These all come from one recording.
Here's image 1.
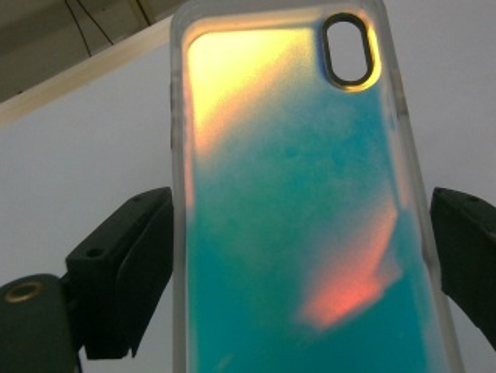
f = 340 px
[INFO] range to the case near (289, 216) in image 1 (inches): 3.4
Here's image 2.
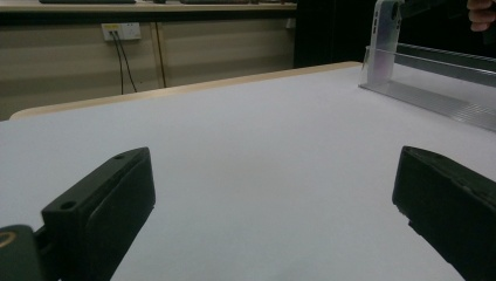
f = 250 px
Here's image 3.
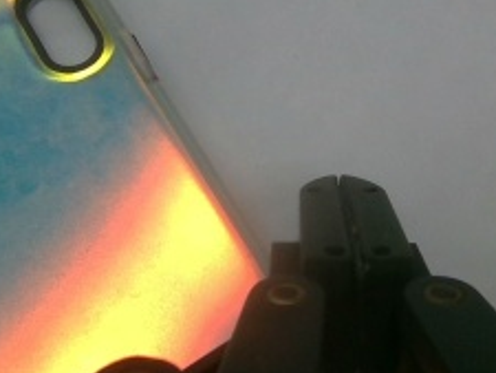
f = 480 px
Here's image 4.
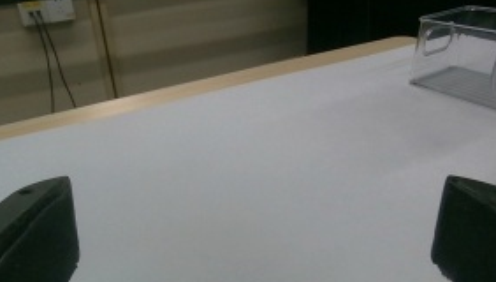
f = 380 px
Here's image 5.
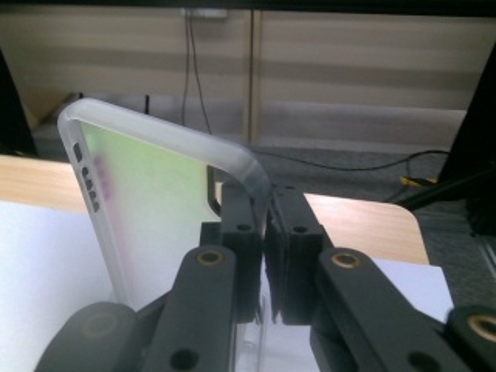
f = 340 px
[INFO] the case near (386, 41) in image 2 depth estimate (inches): 18.0
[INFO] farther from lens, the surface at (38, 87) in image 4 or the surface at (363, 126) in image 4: surface at (38, 87) in image 4
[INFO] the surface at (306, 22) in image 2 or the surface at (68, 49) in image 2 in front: surface at (68, 49) in image 2
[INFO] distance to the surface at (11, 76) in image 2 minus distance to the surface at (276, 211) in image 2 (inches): 35.1
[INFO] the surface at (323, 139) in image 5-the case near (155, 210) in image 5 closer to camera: case near (155, 210) in image 5
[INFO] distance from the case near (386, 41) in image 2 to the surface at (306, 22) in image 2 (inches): 40.8
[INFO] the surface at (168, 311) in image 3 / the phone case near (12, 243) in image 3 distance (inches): 1.2
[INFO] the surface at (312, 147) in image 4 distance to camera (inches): 13.4
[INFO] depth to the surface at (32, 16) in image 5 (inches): 50.6
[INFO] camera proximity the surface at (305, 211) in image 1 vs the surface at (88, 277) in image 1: surface at (88, 277) in image 1
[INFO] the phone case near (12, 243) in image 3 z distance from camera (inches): 3.5
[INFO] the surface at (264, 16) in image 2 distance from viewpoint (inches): 50.9
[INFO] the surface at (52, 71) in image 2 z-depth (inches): 46.2
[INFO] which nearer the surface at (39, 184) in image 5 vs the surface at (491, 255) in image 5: surface at (39, 184) in image 5
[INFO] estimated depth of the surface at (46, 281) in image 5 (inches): 11.7
